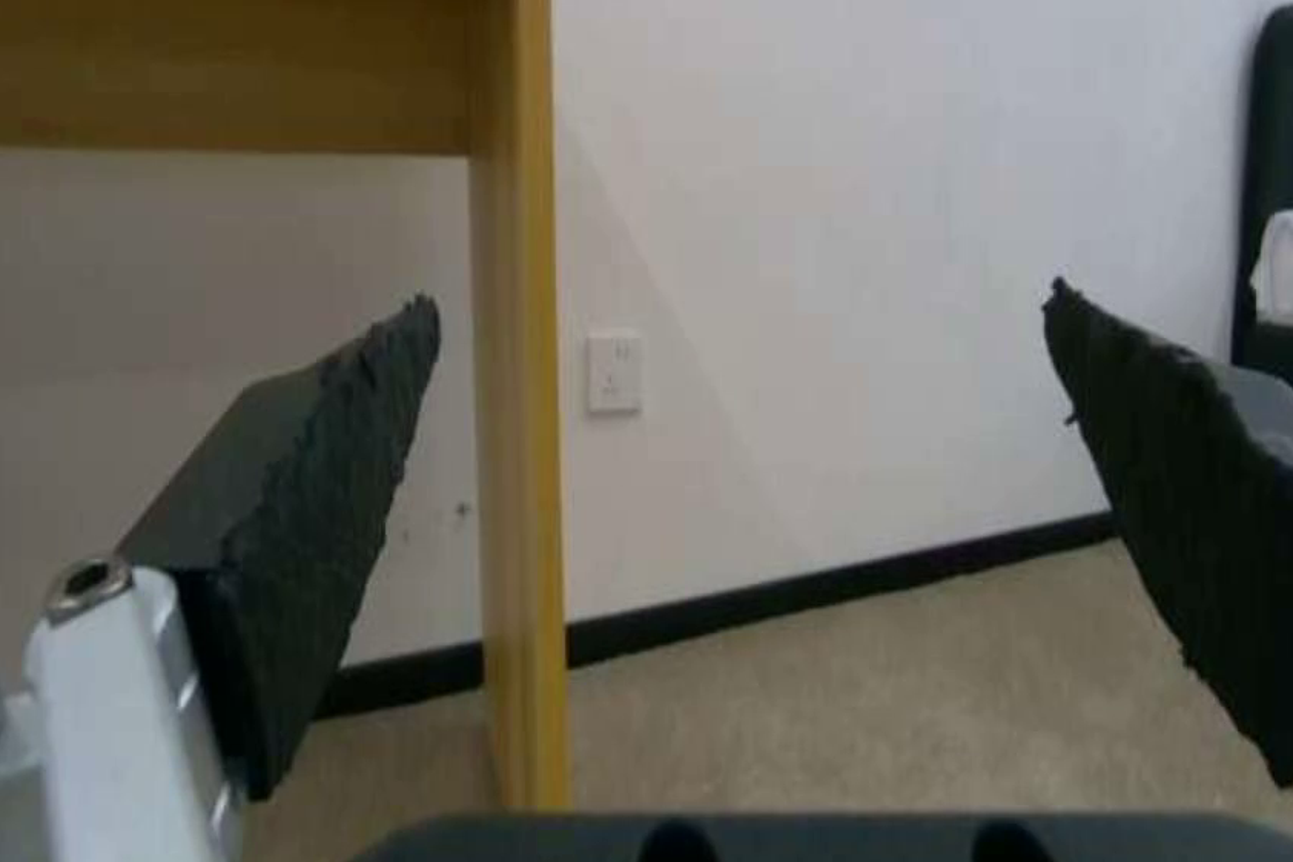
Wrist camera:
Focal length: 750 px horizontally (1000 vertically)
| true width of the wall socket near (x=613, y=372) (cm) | 8.6 |
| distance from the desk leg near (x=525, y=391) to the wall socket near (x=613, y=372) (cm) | 51.2 |
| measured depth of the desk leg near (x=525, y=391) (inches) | 24.2 |
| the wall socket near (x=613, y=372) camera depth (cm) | 112.5 |
